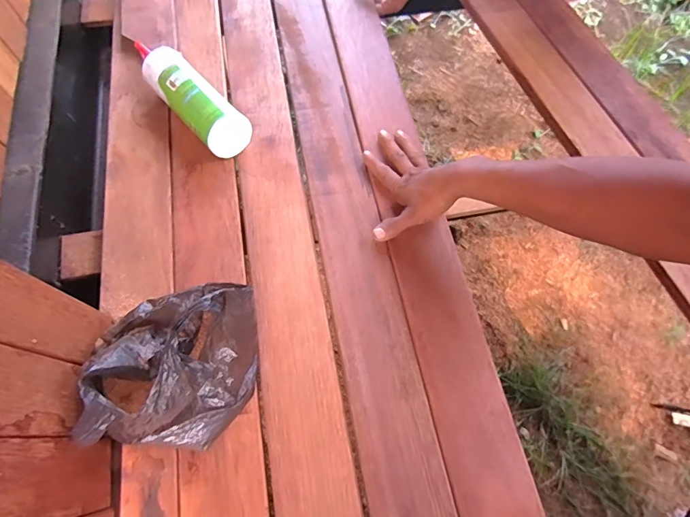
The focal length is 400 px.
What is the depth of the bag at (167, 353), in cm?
40.2
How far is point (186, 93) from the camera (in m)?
0.561
